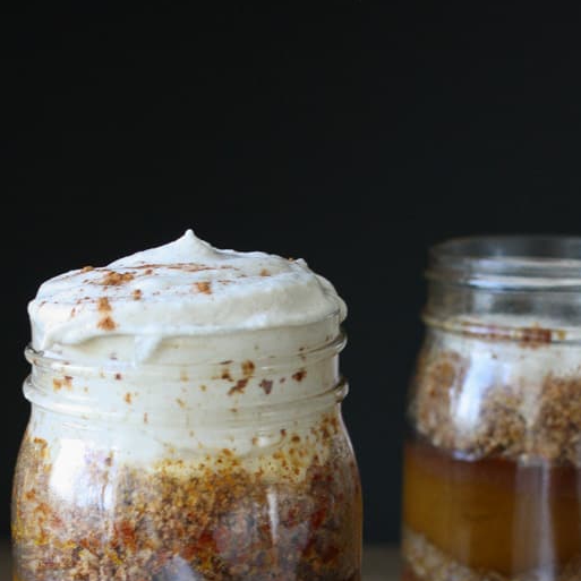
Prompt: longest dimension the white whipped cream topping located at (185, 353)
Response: 6.8 cm

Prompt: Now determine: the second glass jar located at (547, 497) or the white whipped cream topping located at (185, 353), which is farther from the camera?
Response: the second glass jar

